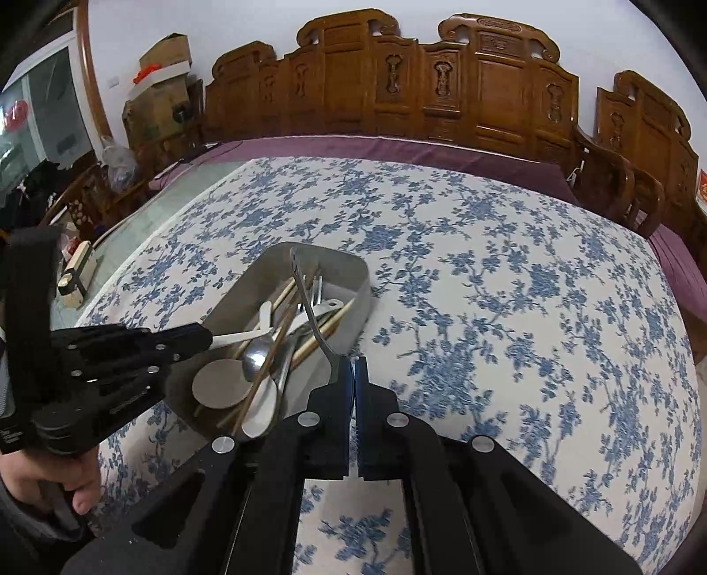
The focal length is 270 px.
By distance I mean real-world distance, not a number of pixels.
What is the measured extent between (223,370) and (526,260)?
0.39 meters

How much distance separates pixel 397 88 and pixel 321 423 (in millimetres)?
1279

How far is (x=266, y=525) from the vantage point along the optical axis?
40mm

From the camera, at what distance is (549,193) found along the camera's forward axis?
0.66 m

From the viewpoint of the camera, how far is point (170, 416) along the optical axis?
8.49 inches

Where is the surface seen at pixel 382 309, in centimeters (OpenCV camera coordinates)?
(3.1, 1.1, 28.4)

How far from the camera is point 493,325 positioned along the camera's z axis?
25.6 centimetres

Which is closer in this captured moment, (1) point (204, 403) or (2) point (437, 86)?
(1) point (204, 403)

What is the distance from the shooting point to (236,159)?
107.8cm

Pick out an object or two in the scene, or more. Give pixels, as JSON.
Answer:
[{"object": "handle", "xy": [308, 308]}]

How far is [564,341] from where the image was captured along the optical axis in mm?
229

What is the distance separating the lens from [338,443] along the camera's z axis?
0.07 m

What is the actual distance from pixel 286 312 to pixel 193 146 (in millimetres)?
1799

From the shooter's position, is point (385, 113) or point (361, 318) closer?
point (361, 318)

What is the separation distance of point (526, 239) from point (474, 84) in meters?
0.92

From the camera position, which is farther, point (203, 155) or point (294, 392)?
point (203, 155)

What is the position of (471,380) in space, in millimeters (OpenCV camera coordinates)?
(107, 73, 221)

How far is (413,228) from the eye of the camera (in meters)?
0.37
